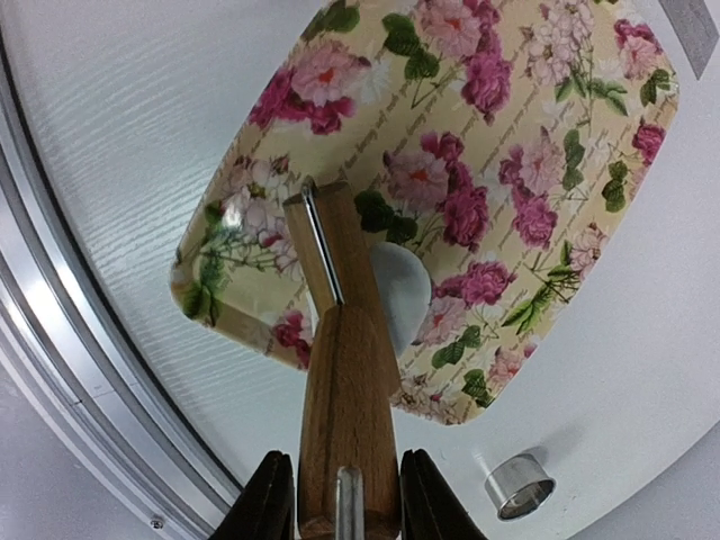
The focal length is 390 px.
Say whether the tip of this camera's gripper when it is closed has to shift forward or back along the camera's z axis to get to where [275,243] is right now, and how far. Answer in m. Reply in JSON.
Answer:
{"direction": "forward", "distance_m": 0.090}

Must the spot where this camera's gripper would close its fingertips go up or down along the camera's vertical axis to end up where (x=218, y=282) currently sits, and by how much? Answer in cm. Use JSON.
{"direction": "up", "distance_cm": 4.5}

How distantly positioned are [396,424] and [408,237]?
13.3cm

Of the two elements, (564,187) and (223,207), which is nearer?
(223,207)

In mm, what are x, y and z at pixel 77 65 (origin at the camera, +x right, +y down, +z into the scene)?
(-132, -98, 135)

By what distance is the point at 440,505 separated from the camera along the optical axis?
2.58 inches

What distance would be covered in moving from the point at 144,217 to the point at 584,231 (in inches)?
10.10

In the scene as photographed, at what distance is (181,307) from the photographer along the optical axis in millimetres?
184

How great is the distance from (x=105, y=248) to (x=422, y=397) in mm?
208

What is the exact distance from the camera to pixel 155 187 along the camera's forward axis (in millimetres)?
166

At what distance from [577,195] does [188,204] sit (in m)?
0.22

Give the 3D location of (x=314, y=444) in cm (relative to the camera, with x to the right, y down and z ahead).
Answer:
(-0.9, 4.2, 8.8)

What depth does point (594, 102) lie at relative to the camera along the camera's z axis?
18.8 cm

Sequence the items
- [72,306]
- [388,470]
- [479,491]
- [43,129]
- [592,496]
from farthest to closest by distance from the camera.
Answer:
[592,496]
[479,491]
[72,306]
[43,129]
[388,470]

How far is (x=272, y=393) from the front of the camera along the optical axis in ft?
0.72

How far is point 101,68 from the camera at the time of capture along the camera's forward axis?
13.9 centimetres

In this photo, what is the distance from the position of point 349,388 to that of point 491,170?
0.14m

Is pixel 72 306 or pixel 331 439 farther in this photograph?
pixel 72 306

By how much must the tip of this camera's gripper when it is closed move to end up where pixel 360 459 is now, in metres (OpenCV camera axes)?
(0.000, -0.007, -0.011)

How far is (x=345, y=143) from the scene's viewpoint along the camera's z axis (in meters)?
0.17

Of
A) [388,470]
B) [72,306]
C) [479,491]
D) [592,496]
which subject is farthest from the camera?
[592,496]

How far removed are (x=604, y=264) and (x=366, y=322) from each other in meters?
0.20

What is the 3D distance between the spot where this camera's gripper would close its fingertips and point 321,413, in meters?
0.02

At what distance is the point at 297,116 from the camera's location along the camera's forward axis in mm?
163

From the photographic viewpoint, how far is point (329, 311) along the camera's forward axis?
0.14 m

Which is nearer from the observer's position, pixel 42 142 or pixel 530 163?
pixel 42 142

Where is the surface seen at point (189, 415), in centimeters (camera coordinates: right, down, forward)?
(-10.1, 9.0, 21.6)
